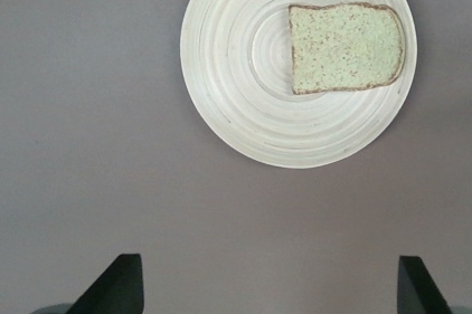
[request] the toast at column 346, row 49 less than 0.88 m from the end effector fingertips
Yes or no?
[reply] Yes
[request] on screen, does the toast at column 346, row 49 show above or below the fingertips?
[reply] Above
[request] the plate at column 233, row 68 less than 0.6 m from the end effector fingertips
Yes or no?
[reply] Yes
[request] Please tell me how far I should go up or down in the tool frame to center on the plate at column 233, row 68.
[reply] Up 0.091 m
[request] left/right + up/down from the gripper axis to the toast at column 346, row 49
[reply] Right 0.071 m; up 0.114 m
